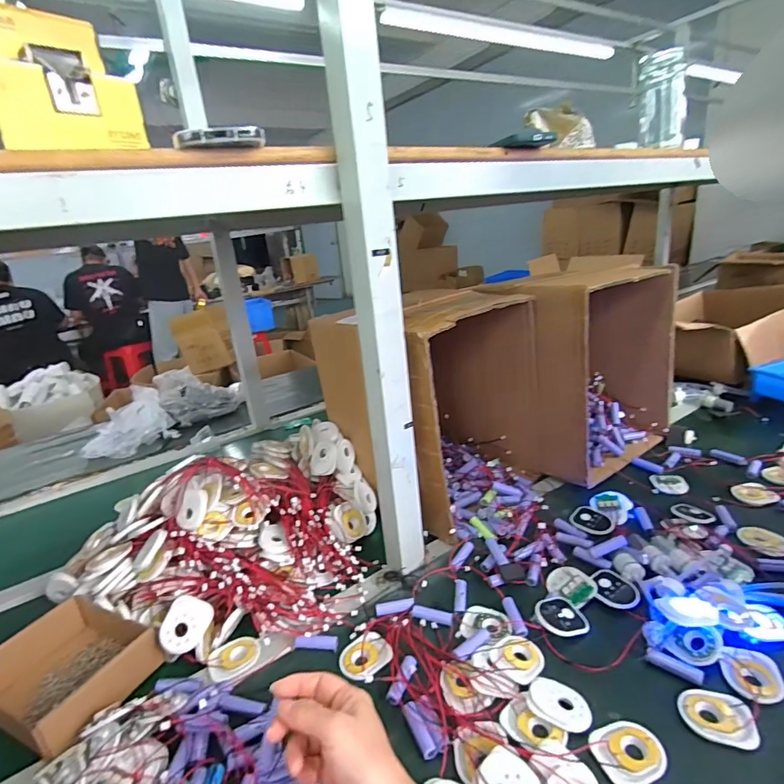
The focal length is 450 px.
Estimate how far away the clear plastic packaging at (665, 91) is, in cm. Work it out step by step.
Endpoints: (662, 49), (662, 148)
Actual size ≈ 20.4 cm
Size in pixels = 148 − 49 = 99 px
Depth = focal length × actual size ÷ size in pixels = 450 × 20.4 ÷ 99 = 92.7 cm
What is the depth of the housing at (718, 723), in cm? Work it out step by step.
Endpoints: (677, 708), (757, 728)
Actual size ≈ 7.8 cm
Size in pixels = √((757 − 677)² + (728 − 708)²) = 82 px
Depth = focal length × actual size ÷ size in pixels = 450 × 7.8 ÷ 82 = 42.8 cm
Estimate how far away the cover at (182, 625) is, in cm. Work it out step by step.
Endpoints: (197, 598), (170, 655)
Actual size ≈ 7.6 cm
Size in pixels = √((197 − 170)² + (655 − 598)²) = 63 px
Depth = focal length × actual size ÷ size in pixels = 450 × 7.6 ÷ 63 = 54.3 cm
